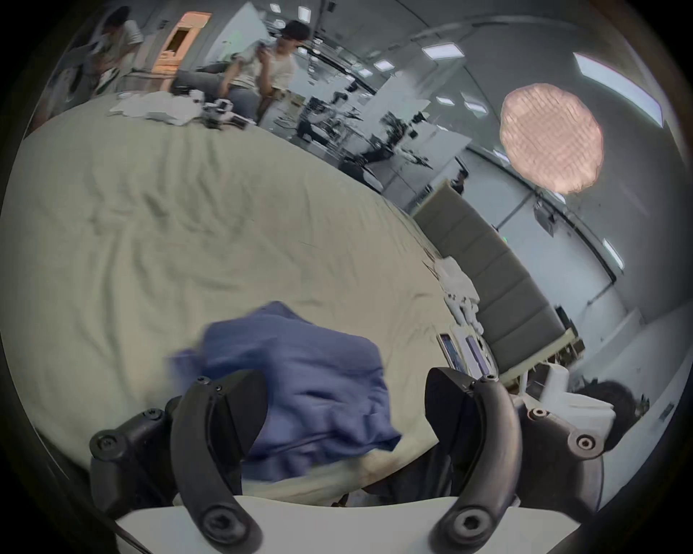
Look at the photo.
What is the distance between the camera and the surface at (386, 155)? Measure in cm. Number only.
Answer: 245.9
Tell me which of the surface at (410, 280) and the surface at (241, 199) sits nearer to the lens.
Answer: surface at (241, 199)
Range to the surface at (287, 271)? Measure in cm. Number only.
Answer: 30.5
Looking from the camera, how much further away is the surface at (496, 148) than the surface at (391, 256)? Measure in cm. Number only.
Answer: 462.8
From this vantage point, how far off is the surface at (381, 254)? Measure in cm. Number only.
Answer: 57.8
